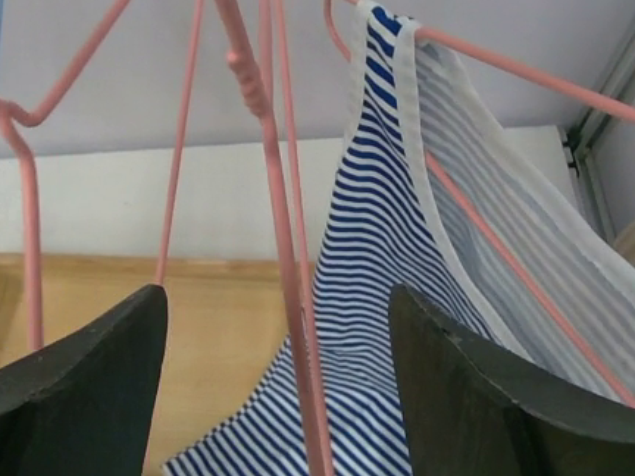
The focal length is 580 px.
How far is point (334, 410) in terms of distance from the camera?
521 mm

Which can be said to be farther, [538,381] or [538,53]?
[538,53]

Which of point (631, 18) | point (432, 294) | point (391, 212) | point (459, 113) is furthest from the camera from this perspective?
point (631, 18)

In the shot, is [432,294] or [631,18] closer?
[432,294]

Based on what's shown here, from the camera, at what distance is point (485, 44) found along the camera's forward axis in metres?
0.580

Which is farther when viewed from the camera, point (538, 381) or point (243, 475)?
point (243, 475)

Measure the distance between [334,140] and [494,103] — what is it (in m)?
0.190

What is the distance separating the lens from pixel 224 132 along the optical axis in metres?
0.701

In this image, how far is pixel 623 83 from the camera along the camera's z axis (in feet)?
1.947

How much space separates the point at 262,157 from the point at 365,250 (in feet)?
1.152

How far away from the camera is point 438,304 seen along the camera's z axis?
0.365 m

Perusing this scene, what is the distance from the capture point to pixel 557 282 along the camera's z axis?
24.2 cm

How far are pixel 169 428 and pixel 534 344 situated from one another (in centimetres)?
41.2

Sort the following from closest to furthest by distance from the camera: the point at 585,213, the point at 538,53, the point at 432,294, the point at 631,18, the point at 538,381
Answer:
the point at 538,381 → the point at 432,294 → the point at 631,18 → the point at 538,53 → the point at 585,213

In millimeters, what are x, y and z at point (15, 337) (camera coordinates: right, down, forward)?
(-331, 109, 618)

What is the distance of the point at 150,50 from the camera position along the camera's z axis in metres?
0.570

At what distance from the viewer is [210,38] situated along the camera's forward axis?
1.836 feet

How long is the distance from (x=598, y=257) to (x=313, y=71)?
1.463 ft

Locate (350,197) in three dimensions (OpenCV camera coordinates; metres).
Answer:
(0.020, -0.025, 0.352)

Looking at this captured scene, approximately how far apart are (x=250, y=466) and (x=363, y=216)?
28.2 centimetres

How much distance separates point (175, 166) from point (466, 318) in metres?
0.458

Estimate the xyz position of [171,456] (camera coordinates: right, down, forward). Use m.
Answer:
(-0.143, 0.213, 0.562)

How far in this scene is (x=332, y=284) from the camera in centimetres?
42.0
